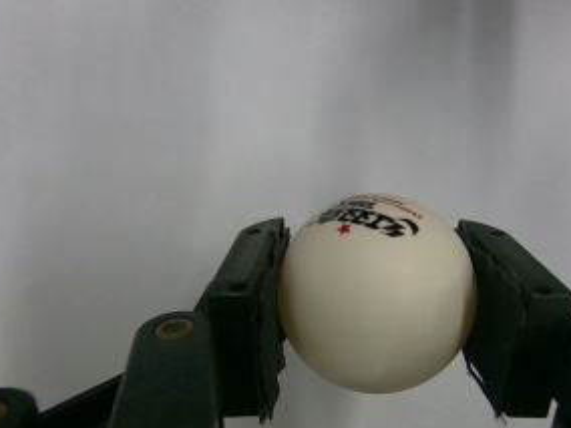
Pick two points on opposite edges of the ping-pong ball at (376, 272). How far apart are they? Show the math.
Physical span ≈ 3.2 cm
Edge pixels: (376, 195), (376, 392)
Span in the image = 392 − 195 = 197 px
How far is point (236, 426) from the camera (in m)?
0.142
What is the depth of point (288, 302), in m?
0.073
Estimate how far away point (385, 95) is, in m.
0.161
